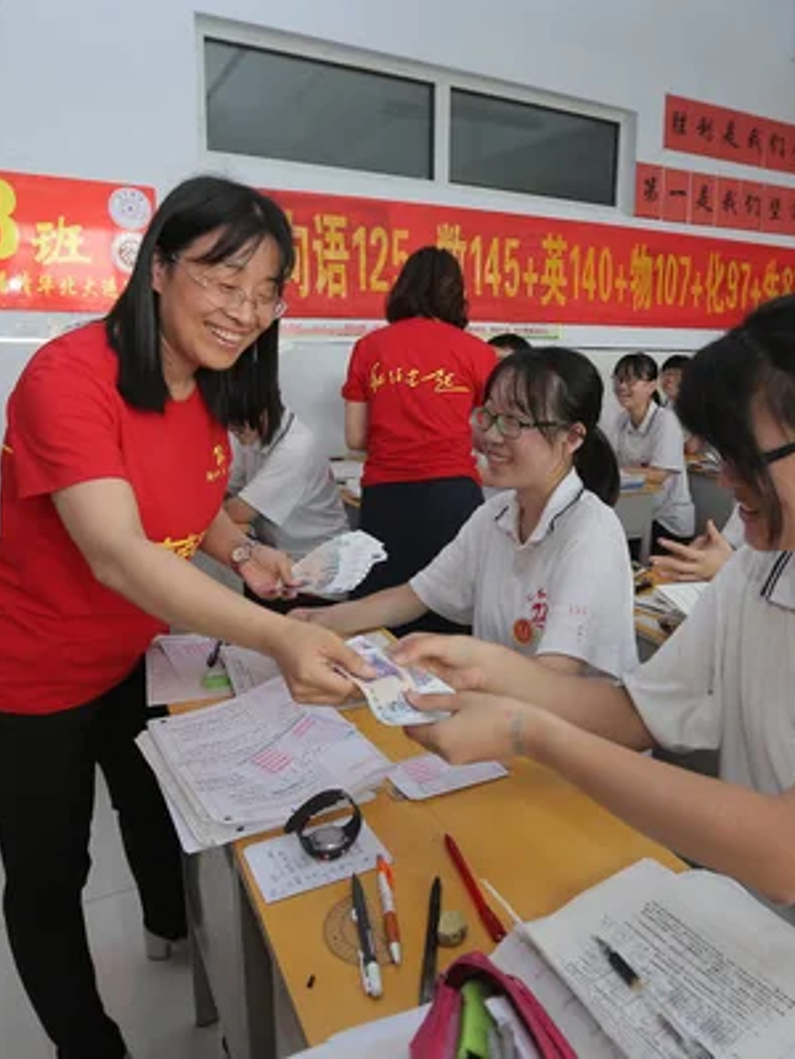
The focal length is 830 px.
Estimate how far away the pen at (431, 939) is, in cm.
81.0
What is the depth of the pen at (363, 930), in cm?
79.8
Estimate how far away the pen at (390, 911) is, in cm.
87.4
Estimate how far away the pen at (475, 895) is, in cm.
89.4
